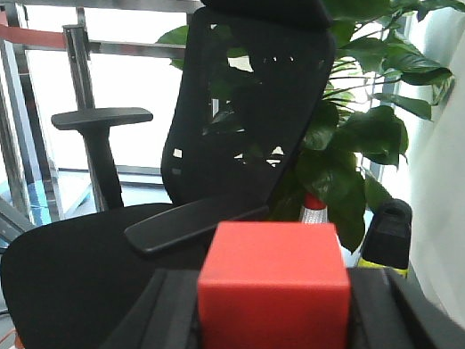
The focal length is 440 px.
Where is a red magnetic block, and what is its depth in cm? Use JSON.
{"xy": [273, 313], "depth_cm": 8.6}
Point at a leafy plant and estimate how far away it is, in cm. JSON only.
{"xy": [367, 130], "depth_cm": 106.9}
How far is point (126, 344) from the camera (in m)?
0.077
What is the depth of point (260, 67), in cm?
96.4
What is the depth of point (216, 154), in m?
1.042
